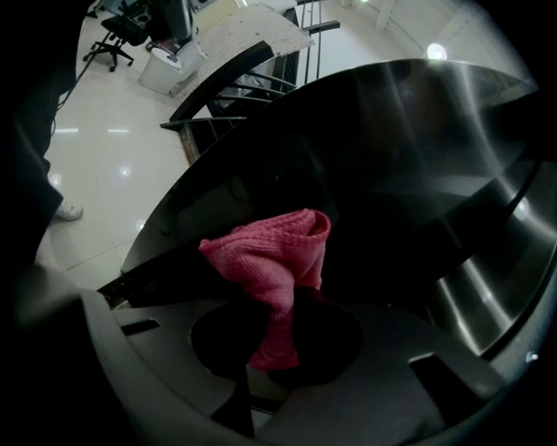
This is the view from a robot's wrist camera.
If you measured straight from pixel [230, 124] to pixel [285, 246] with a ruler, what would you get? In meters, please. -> 1.787 m.
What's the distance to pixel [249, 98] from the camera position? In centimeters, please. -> 121.9 cm.
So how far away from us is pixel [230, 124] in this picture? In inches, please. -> 51.9 in.
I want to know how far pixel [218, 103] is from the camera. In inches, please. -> 64.6 in.
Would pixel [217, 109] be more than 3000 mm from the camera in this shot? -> Nope.
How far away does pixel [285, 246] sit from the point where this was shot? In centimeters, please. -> 8.3 cm.
